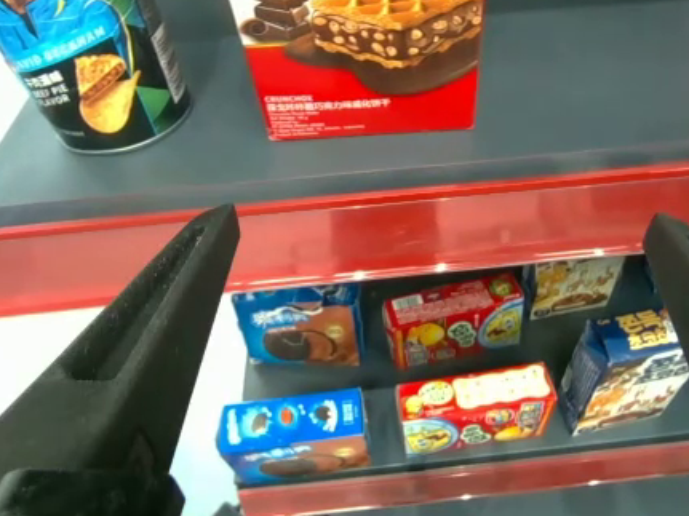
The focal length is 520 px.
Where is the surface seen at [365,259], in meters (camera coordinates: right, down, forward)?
(0.010, 0.001, 0.235)

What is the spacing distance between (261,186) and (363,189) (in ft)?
0.146

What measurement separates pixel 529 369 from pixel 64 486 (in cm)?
48.2

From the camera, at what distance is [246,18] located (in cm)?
20.1

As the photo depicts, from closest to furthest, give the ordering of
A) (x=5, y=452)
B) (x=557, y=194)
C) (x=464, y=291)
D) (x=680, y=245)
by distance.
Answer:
(x=5, y=452), (x=680, y=245), (x=557, y=194), (x=464, y=291)

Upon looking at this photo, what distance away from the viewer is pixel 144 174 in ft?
0.797

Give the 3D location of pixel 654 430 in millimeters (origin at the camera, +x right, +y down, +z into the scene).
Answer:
(323, 180, 510)

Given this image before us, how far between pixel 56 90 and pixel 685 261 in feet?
0.769

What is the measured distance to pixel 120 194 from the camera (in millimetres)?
235

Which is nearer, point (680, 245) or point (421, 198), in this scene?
point (680, 245)

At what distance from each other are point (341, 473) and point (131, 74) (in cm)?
42.4

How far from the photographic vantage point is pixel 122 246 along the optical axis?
23.4 centimetres

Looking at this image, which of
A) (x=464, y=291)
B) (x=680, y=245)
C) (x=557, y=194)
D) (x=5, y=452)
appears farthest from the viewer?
(x=464, y=291)

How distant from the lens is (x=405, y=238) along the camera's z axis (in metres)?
0.230

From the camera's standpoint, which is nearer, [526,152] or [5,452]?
[5,452]

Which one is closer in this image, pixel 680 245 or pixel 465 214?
pixel 680 245

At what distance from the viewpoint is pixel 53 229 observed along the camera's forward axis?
0.229 m

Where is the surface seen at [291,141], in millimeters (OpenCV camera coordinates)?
(-24, -54, 248)

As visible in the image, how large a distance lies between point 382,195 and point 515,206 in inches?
2.28

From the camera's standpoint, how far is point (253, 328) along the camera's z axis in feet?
1.921

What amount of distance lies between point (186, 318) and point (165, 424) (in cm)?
1.9

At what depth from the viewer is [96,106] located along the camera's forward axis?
0.762ft

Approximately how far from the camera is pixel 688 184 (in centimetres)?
21.2
